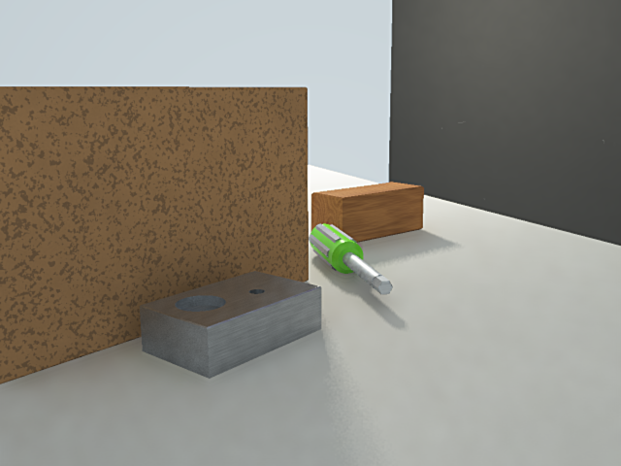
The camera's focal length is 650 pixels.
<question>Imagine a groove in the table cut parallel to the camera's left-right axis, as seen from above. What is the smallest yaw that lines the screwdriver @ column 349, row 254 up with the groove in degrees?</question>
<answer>76</answer>
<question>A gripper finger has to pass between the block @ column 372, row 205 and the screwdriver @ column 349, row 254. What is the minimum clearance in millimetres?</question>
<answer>19</answer>
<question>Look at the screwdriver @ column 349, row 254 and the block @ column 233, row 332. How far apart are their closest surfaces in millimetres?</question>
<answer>40</answer>
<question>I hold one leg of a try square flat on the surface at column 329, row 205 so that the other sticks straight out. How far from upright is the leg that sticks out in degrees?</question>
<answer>90</answer>
